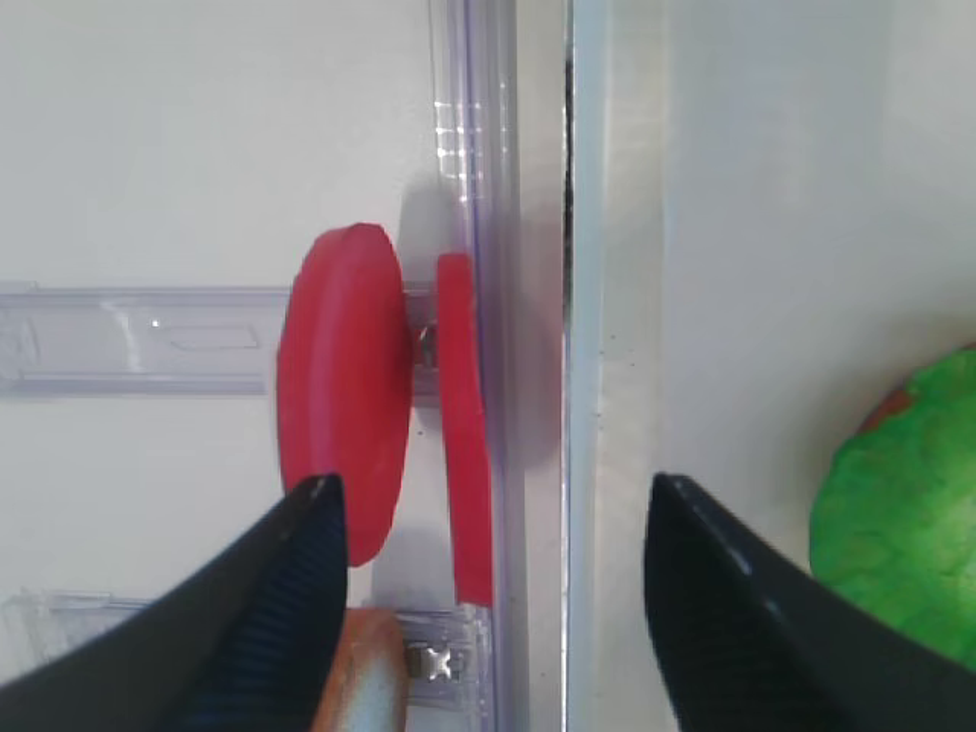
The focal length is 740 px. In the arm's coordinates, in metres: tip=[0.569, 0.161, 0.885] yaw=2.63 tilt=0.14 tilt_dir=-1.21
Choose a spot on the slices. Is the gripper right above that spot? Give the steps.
Slices: at (343, 389)
Going straight down, the gripper lands at: (527, 330)
Offset right in the image ≈ -0.035 m
Offset up in the image ≈ 0.007 m, ignoring height (the point only appears below the landing spot because of the viewpoint)
Image right, in the arm's axes = (cos(yaw), sin(yaw)) = (cos(2.63), sin(2.63)) = (-0.872, 0.490)
Image up, in the arm's axes = (-sin(yaw), cos(yaw)) = (-0.490, -0.872)
Move = offset right × image right + offset up × image up = -0.035 × (-0.872, 0.490) + 0.007 × (-0.490, -0.872) = (0.027, -0.023) m
New position = tip + move = (0.569, 0.161) + (0.027, -0.023) = (0.596, 0.138) m
Length of the move = √(0.027² + (-0.023)²) = 0.035 m
Lined up (within 0.02 m)? 0.035 ≥ 0.02, so no
